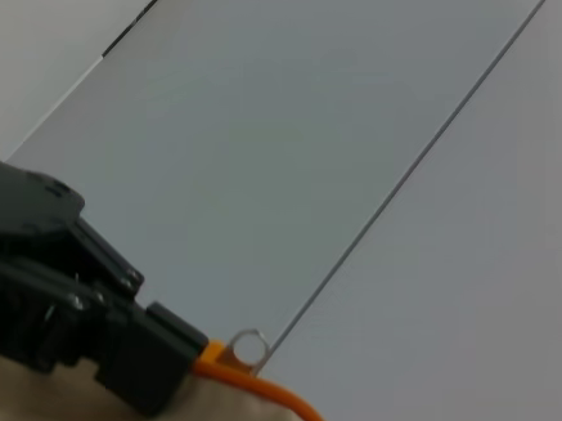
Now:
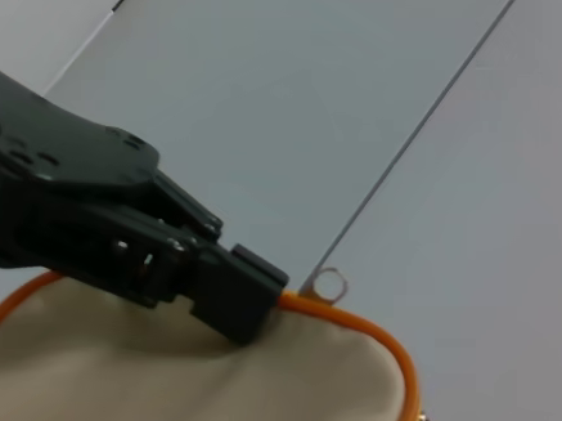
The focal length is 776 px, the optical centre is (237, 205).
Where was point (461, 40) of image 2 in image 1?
[442, 100]
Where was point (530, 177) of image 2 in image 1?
[508, 238]
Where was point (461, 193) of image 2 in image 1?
[438, 253]
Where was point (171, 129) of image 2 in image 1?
[151, 177]
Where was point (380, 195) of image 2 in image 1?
[357, 251]
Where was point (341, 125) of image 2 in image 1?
[321, 179]
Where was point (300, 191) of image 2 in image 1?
[277, 244]
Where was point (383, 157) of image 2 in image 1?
[362, 213]
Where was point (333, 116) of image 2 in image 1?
[313, 170]
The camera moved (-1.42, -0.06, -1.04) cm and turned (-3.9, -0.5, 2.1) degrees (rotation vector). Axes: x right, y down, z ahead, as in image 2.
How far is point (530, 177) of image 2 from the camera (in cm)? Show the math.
In image 1: (508, 238)
Lens distortion: small
Without the rotation = (508, 238) rotated by (3.9, 0.5, -2.1) degrees = (516, 175)
Shift in x = 516 − 530 = -14 px
Pixels from centre = 516 − 237 = 279 px
Depth = (focal length × move right − pixels from centre × move ahead) / shift = (776 × (-1.42) − 279 × (-1.04)) / (-14) = (-1101.92 − (-290.16)) / (-14) = -811.76 / (-14) = 58.0 cm
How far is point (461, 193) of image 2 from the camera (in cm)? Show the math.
In image 1: (438, 253)
Lens distortion: small
Without the rotation = (438, 253) rotated by (3.9, 0.5, -2.1) degrees = (446, 193)
Shift in x = 446 − 461 = -15 px
Pixels from centre = 446 − 237 = 209 px
Depth = (focal length × move right − pixels from centre × move ahead) / shift = (776 × (-1.42) − 209 × (-1.04)) / (-15) = (-1101.92 − (-217.36)) / (-15) = -884.56 / (-15) = 59.0 cm
